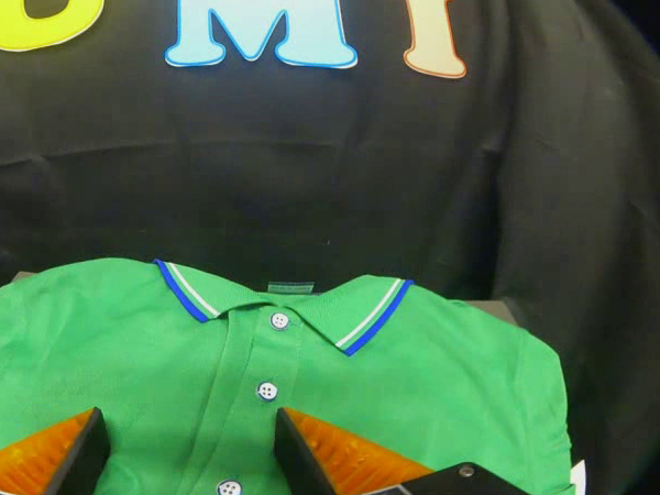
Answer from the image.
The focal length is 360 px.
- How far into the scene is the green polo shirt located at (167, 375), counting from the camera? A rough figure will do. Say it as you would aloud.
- one hundred forty-two millimetres
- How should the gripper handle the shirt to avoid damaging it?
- Pinch the fabric gently without pulling the buttons.
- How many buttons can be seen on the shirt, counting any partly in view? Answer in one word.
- Three
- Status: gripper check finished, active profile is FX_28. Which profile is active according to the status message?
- FX_28
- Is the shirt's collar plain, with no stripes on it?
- No, the collar has stripes along its edges.
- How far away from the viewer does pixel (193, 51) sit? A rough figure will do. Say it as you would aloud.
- five hundred thirty-six millimetres
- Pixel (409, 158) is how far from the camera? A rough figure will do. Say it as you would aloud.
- seven hundred thirty-six millimetres
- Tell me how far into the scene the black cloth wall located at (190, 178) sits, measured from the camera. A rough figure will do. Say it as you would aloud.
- six hundred sixty-two millimetres
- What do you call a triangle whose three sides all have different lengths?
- A scalene triangle
